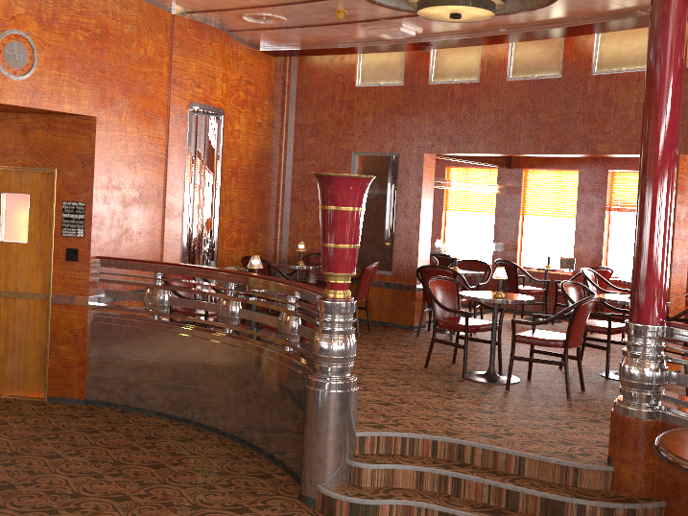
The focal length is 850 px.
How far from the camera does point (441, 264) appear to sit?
10.6 metres

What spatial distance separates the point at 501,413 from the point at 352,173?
4.82 metres

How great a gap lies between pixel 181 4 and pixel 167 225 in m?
2.10

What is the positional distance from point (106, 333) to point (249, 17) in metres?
3.43

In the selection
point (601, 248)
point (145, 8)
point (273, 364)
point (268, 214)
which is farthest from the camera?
point (601, 248)

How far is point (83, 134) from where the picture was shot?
7.16 meters

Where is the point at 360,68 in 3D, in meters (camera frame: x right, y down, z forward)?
(0.20, -2.29, 10.23)

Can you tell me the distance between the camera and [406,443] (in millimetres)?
5464

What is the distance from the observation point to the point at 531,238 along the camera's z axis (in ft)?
39.4

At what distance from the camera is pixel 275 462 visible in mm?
5982

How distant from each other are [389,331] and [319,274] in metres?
1.16

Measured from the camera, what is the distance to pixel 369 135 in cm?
1015

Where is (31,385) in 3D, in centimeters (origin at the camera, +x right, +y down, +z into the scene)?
(-271, 110, 744)

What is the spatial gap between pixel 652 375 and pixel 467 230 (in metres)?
6.36

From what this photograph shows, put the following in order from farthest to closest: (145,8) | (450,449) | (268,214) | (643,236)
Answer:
(268,214) > (145,8) > (450,449) > (643,236)

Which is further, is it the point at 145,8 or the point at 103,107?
the point at 145,8

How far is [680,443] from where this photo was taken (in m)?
3.47

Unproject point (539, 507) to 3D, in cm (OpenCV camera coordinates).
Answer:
(111, 142, 488)

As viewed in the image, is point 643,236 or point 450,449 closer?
point 643,236

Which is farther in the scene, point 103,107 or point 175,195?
point 175,195

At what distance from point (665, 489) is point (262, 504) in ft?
7.70

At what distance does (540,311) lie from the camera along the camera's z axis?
11860 millimetres

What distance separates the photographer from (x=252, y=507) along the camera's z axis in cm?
514
